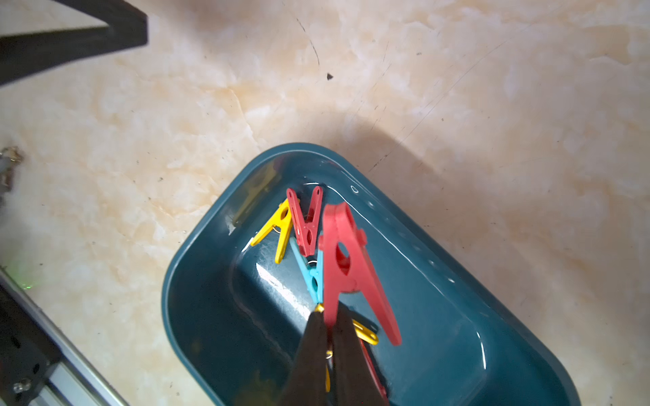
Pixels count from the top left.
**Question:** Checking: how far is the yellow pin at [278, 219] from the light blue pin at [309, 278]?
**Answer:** Approximately 5.4 cm.

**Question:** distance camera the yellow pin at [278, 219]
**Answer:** Approximately 20.2 cm.

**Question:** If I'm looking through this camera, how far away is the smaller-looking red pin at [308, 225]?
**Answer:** Approximately 19.6 cm.

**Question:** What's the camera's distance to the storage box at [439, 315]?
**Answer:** Approximately 19.1 cm.

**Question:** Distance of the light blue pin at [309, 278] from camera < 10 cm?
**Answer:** No.

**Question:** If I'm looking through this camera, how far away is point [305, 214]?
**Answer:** Approximately 20.6 cm.

